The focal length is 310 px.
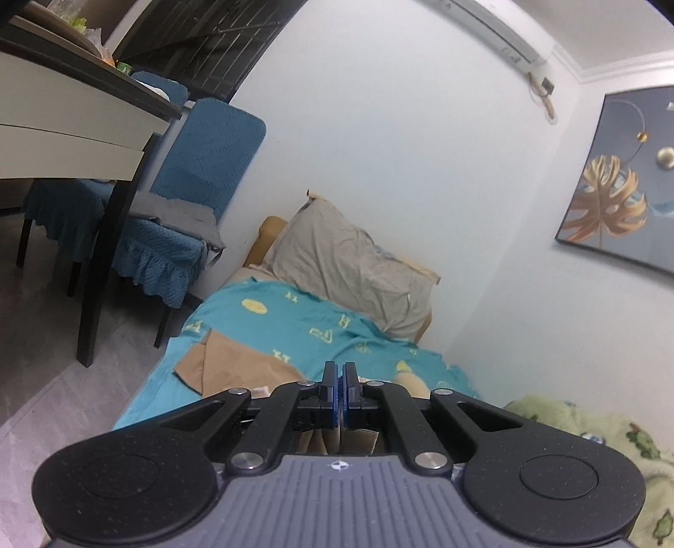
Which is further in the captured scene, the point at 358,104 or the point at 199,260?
the point at 358,104

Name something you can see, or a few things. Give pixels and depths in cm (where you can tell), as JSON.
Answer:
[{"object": "white wall", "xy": [400, 126], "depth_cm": 122.2}, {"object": "dark-legged table", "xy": [84, 118]}, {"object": "teal sheet", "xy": [294, 320], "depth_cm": 82.7}]

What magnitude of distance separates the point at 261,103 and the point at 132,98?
2.934ft

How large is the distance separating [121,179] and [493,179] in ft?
4.89

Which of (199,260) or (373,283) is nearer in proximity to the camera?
(199,260)

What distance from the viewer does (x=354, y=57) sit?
1106mm

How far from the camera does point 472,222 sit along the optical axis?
1.38 m

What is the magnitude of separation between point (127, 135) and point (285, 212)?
84.8 centimetres

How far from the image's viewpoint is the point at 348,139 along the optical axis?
121.8 centimetres

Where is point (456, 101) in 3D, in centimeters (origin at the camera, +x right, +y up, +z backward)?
(55.0, 89.7, -120.5)

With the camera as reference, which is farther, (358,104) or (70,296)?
(358,104)

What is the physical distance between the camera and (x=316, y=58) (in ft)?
3.59

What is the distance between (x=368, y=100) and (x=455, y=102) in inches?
16.58

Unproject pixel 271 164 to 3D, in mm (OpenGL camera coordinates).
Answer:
(-287, 535, -1216)

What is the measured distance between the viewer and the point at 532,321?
3.676 ft

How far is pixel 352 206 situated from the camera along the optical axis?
129.6cm

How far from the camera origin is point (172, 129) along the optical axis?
1080mm

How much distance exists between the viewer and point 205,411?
0.270ft
